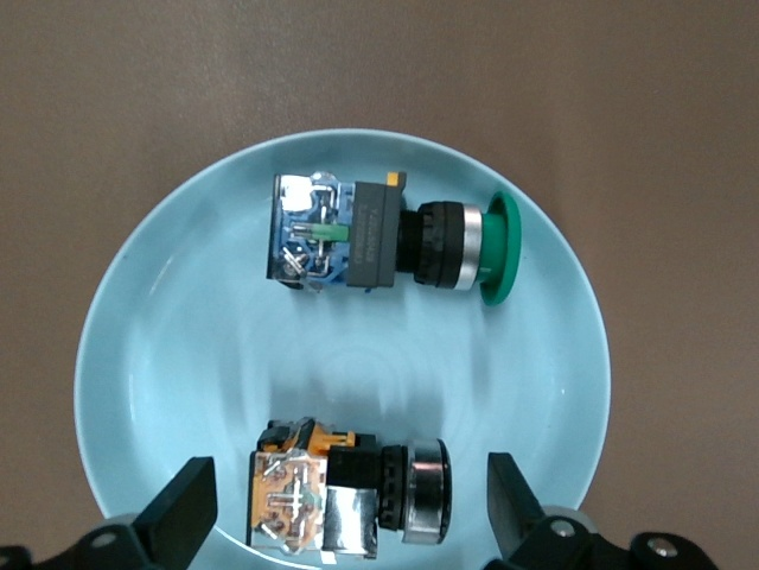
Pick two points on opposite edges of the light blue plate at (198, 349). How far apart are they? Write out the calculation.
Physical size: about 17.9 cm
Edges: (80, 349), (606, 349)
Size in pixels = 606 - 80 = 526 px
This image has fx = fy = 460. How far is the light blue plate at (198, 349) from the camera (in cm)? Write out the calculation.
Distance from the camera = focal length * physical size / size in pixels = 460 * 17.9 / 526 = 15.7 cm
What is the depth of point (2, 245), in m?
0.164
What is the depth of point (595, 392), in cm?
16.8
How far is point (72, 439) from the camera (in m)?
0.172
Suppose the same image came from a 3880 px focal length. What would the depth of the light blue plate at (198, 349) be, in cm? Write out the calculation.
Distance from the camera = focal length * physical size / size in pixels = 3880 * 17.9 / 526 = 132.0 cm
